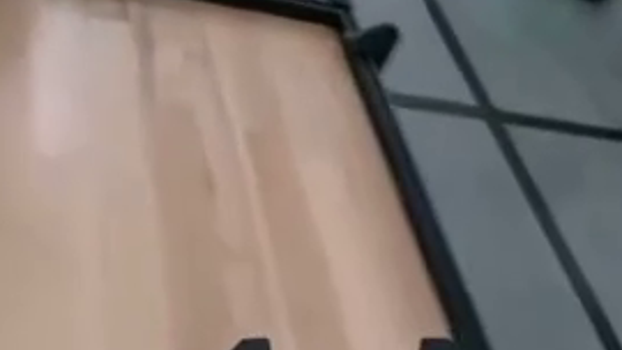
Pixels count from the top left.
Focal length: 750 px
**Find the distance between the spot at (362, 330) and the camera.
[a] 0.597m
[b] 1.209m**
a

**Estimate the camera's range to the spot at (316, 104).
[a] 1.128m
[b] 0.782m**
b

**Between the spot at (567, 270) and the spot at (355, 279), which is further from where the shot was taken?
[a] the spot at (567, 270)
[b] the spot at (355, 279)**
a

